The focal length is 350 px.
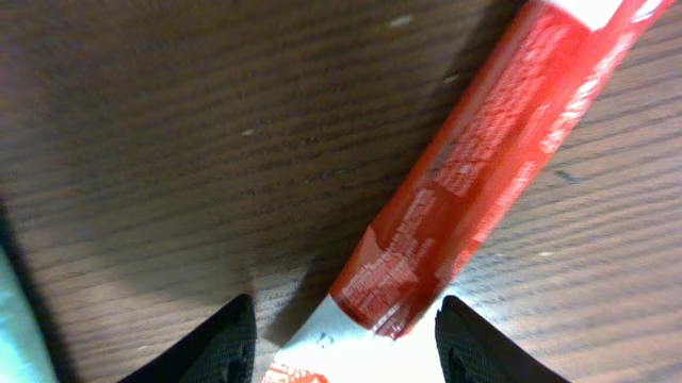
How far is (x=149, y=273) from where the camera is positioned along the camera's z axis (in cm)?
9.6

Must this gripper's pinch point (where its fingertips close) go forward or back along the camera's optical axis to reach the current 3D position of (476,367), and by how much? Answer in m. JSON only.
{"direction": "back", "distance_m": 0.025}

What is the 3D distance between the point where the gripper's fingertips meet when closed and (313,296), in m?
0.010

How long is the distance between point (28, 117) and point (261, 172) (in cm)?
5.6

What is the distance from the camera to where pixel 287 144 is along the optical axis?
8.6 centimetres

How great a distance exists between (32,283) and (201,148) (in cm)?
6.3

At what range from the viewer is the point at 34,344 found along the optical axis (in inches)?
3.52

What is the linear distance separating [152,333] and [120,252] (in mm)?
27

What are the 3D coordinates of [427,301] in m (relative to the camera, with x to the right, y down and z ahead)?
(0.021, 0.027, 0.087)

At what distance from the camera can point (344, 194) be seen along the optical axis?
9.1 cm

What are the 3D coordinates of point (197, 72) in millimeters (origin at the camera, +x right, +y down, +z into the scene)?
(-34, -28, 80)

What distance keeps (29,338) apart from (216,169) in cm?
6.5

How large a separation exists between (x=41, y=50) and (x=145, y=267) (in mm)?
57

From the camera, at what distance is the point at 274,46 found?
0.259ft

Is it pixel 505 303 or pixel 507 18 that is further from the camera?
pixel 505 303

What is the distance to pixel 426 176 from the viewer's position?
83 mm

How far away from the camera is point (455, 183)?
7.9 centimetres

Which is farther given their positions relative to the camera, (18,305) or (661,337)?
(661,337)

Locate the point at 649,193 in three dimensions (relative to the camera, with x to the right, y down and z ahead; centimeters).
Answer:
(8.6, 0.0, 9.6)

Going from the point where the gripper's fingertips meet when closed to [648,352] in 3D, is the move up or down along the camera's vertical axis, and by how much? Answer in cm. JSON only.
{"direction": "down", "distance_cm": 2.0}

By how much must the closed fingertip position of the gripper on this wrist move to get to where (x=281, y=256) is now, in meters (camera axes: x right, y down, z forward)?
(-0.016, -0.016, 0.001)

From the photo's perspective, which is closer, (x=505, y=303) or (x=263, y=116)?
(x=263, y=116)

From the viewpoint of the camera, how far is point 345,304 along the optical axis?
0.293ft

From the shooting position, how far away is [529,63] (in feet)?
0.238
